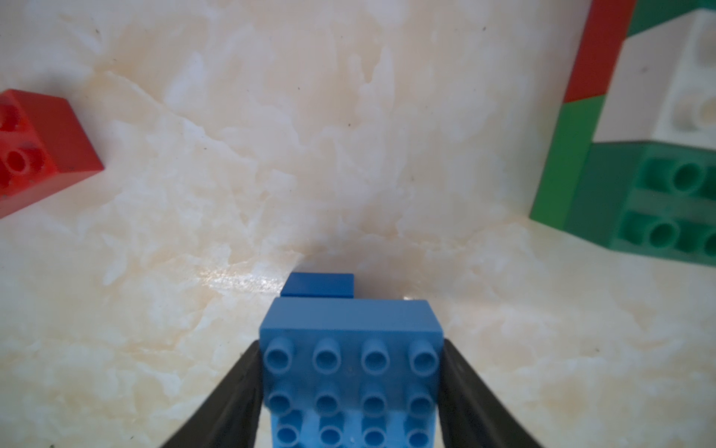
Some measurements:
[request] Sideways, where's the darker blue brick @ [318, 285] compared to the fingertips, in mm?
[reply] left by 15 millimetres
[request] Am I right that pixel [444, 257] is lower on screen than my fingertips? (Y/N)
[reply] N
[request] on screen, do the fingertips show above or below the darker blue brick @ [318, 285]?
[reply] below
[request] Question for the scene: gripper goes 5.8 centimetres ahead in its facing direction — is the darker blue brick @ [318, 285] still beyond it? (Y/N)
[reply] N
